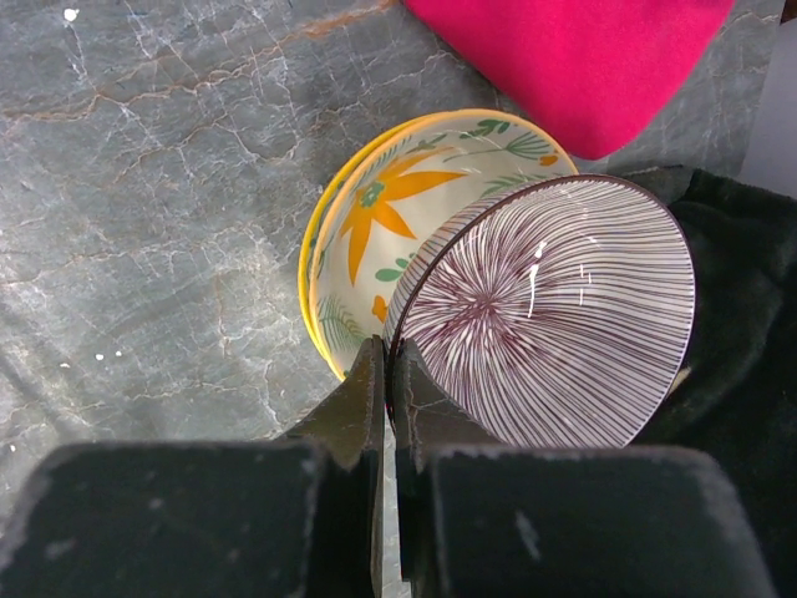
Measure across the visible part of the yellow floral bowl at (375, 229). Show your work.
Physical size ~ 10.4 cm
Opposite edges: (300, 309), (518, 117)
Apparent size = sqrt((518 - 300)**2 + (309 - 117)**2) = 290 px
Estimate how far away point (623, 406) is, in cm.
16.8
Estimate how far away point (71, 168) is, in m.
0.182
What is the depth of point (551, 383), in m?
0.177
